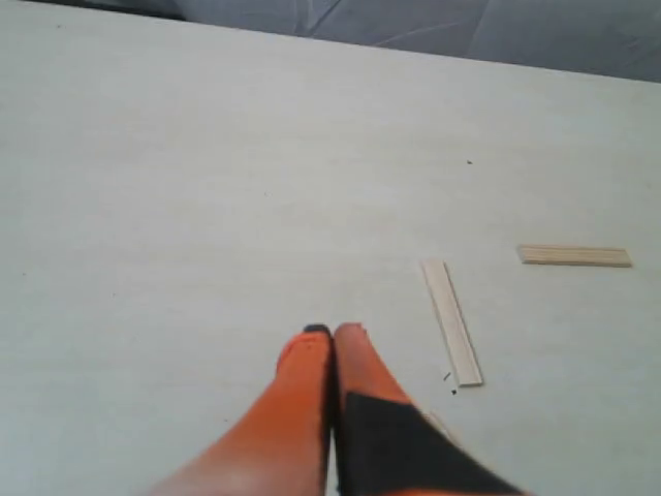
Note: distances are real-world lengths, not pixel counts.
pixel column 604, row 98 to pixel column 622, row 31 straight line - 17.8cm
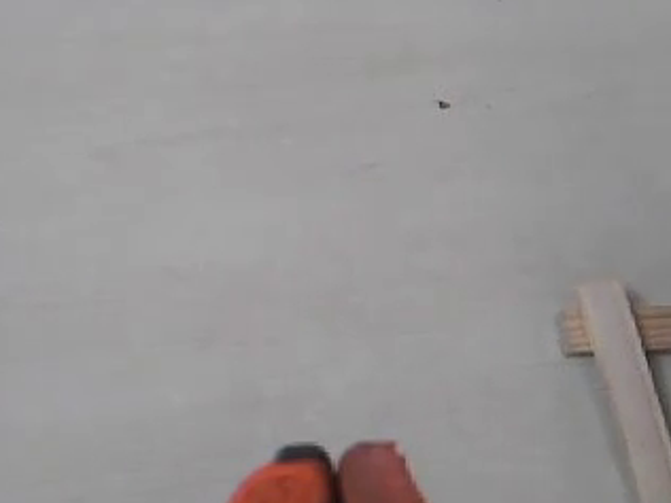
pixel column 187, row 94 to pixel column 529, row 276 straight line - 16.3cm
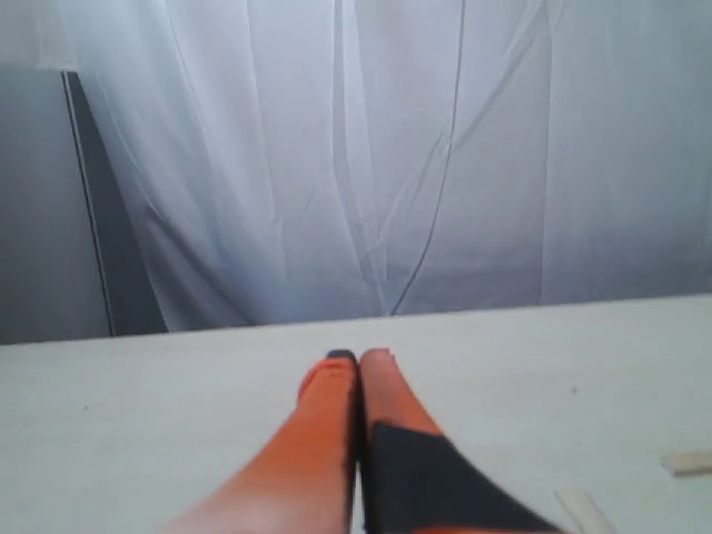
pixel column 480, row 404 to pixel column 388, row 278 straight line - 35.1cm
